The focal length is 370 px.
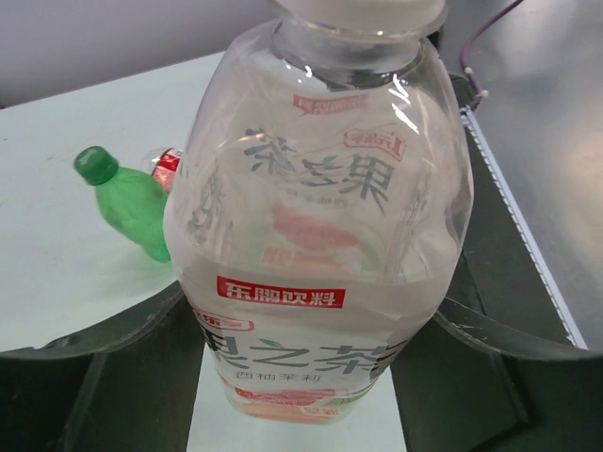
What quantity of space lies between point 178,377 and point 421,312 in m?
0.07

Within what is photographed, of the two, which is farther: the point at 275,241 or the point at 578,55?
the point at 578,55

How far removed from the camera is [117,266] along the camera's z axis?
44.7 cm

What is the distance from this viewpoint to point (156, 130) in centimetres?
56.7

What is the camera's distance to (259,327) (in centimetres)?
9.3

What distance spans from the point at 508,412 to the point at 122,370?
0.238 ft

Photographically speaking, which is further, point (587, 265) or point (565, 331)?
point (587, 265)

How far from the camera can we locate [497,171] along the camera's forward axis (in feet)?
1.32

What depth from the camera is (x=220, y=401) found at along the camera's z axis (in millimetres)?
341

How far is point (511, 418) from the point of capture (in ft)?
0.21

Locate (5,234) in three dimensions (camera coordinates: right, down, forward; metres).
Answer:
(-0.426, 0.009, 0.518)

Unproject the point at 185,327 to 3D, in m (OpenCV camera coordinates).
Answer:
(-0.036, 0.030, 0.112)

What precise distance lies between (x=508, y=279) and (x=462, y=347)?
30.4cm

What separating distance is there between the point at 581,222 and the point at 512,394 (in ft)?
1.24

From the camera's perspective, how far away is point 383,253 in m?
0.08

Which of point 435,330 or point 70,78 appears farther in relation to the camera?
point 70,78

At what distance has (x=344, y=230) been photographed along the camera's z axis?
84mm
